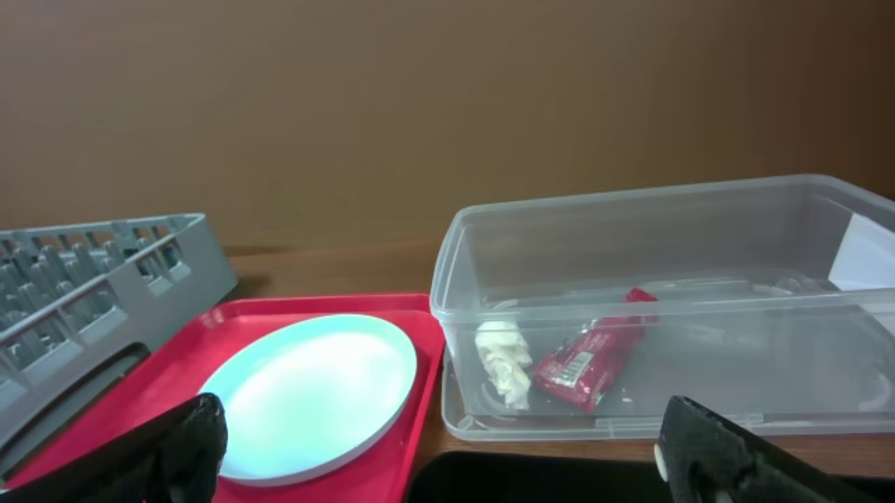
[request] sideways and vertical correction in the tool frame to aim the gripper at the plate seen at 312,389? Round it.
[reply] Left 0.11m, down 0.20m
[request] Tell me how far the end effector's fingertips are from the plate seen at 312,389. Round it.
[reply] ~0.32m
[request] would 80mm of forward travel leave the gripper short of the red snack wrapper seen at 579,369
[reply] Yes
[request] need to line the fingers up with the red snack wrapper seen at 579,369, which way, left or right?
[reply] Right
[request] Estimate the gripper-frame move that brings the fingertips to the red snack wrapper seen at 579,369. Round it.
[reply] Right 0.08m, down 0.12m, forward 0.16m
